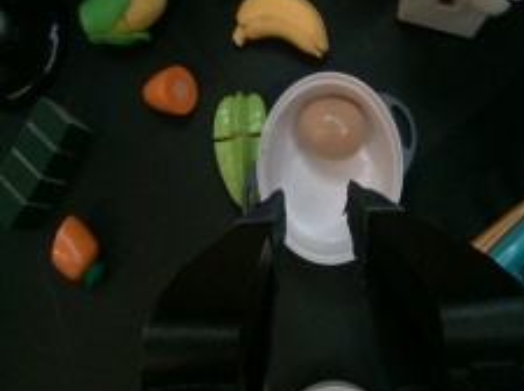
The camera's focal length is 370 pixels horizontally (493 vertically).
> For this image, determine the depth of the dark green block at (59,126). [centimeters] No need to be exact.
34 centimeters
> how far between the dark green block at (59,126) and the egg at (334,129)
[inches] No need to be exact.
10 inches
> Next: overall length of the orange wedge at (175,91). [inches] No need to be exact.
2 inches
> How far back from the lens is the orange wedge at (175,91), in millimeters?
342 millimeters
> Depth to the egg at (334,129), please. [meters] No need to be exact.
0.31 meters
